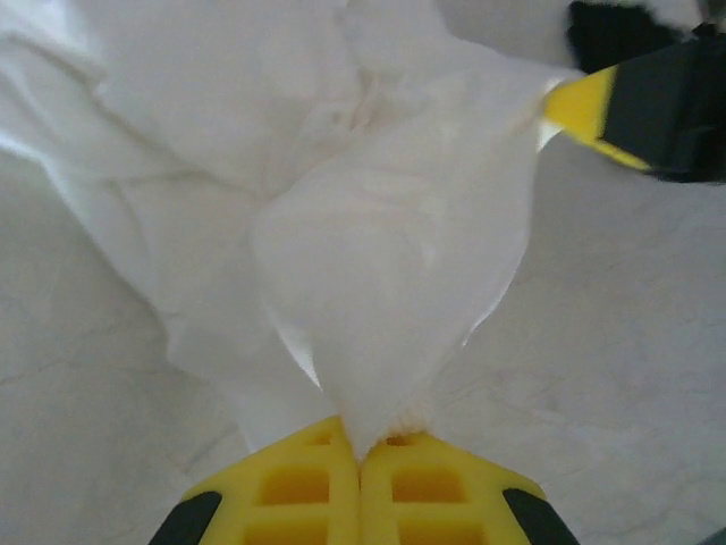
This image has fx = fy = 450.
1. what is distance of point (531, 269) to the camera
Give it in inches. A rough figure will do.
Around 14 inches
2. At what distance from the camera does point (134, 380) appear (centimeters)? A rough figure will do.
Around 23 centimeters
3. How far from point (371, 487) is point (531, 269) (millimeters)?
Around 336 millimeters
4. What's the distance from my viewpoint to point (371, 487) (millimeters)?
Around 65 millimeters
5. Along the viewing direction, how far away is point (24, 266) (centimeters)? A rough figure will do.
Around 23 centimeters
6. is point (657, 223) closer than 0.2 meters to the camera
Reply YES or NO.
NO
